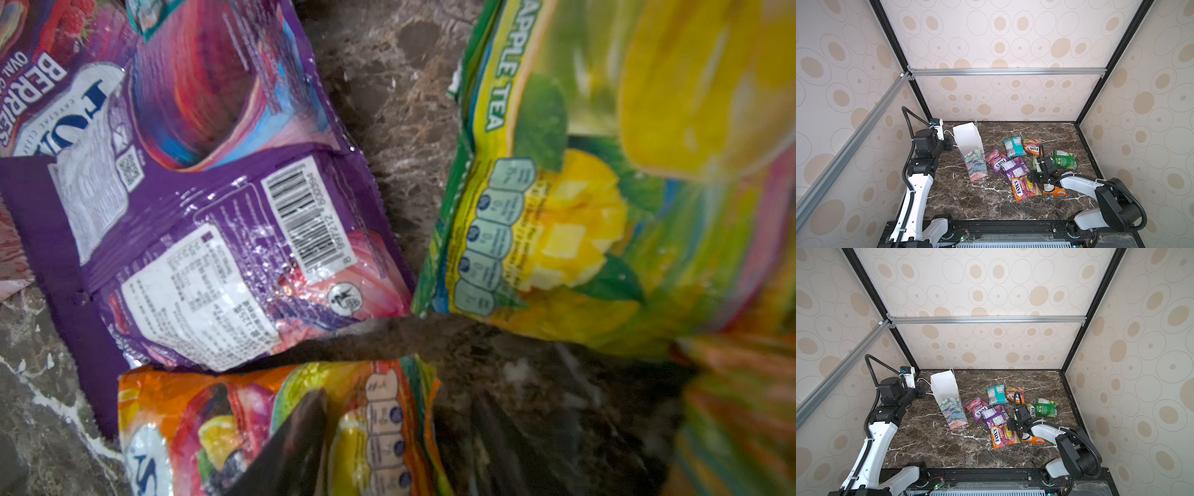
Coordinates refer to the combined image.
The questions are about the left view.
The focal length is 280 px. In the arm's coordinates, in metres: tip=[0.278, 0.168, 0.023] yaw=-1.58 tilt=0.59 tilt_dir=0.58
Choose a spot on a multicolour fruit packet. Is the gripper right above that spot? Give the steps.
Multicolour fruit packet: at (258, 407)
Going straight down, the gripper lands at: (394, 404)
Offset right in the image ≈ -0.052 m
Offset up in the image ≈ -0.006 m
Image right, in the arm's axes = (cos(yaw), sin(yaw)) = (cos(-1.58), sin(-1.58)) = (-0.009, -1.000)
Image up, in the arm's axes = (-sin(yaw), cos(yaw)) = (1.000, -0.009)
Move = offset right × image right + offset up × image up = -0.052 × (-0.009, -1.000) + (-0.006) × (1.000, -0.009) = (-0.006, 0.052) m
Target = tip + move = (0.278, 0.168) + (-0.006, 0.052) = (0.272, 0.220) m
Distance to move = √((-0.006)² + 0.052²) = 0.052 m
Lined up (within 0.02 m)? 0.052 ≥ 0.02, so no
